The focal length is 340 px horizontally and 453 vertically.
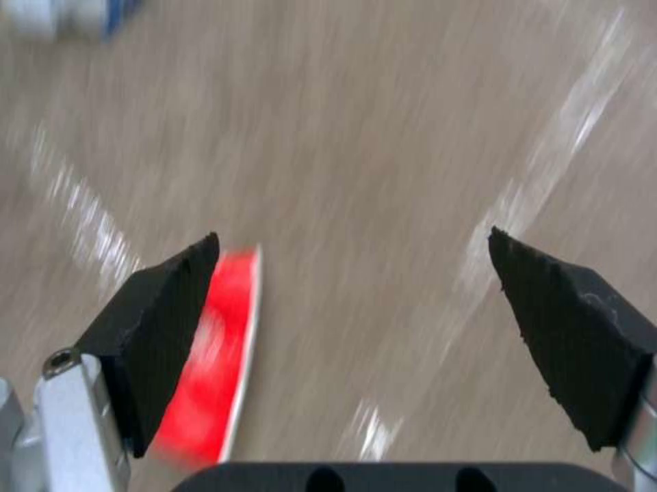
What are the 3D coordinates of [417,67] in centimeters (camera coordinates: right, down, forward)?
(13.1, -19.7, 48.9)

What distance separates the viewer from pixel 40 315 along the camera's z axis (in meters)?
0.385

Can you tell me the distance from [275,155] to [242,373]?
21.5cm

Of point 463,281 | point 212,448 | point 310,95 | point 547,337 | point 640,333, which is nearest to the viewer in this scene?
point 640,333

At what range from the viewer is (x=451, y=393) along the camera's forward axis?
36.0cm

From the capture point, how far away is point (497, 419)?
353mm

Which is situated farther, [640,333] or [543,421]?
[543,421]

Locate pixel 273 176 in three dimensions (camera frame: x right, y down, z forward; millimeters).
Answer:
(-72, -68, 437)

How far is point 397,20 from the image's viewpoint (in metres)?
0.515

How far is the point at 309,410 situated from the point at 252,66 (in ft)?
1.204

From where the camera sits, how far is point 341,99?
47.2 cm

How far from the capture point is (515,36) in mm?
506

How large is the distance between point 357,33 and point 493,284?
33.5cm

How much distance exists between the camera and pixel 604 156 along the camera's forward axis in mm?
446

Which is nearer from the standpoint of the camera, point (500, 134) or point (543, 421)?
point (543, 421)

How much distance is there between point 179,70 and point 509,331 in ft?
1.684

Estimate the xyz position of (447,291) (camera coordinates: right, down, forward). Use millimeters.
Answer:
(140, 40, 393)

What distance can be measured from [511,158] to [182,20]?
50.8cm

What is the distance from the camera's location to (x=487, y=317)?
384 mm

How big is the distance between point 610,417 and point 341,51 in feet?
1.613

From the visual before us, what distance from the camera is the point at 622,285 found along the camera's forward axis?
1.293 feet

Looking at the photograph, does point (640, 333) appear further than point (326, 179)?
No

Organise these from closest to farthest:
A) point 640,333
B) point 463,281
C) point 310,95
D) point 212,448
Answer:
point 640,333, point 212,448, point 463,281, point 310,95
